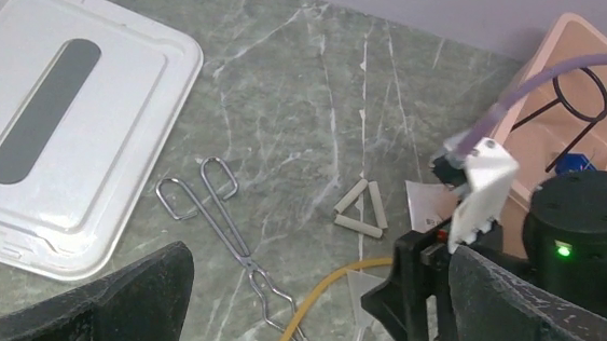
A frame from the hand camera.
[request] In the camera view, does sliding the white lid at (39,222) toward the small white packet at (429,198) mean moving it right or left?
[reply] right
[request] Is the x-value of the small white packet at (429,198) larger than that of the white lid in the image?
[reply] yes
